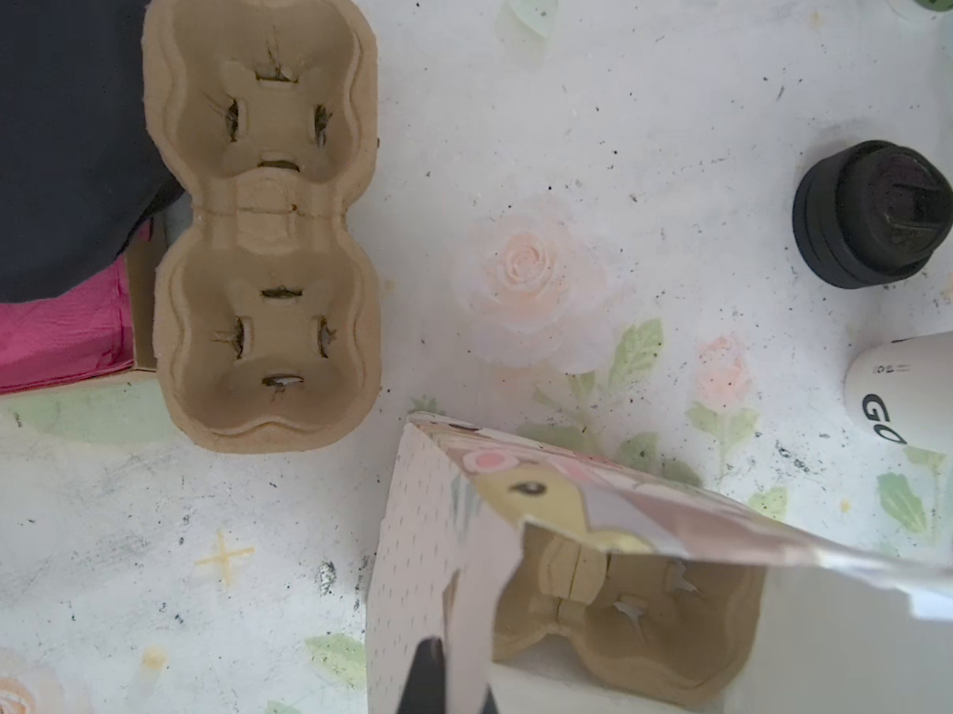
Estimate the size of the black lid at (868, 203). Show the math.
Actual size ≈ 8.6 cm
Edges: (846, 150), (901, 279)
Size in the image = sqrt((901 - 846)^2 + (279 - 150)^2) = 140 px
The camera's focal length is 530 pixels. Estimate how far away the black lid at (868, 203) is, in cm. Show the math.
Depth = focal length * actual size / size in the image = 530 * 8.6 / 140 = 32.6 cm
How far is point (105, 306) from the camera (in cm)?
26.9
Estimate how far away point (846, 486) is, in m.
0.374
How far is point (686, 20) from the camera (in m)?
0.361
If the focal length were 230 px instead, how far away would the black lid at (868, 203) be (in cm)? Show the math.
Depth = focal length * actual size / size in the image = 230 * 8.6 / 140 = 14.1 cm
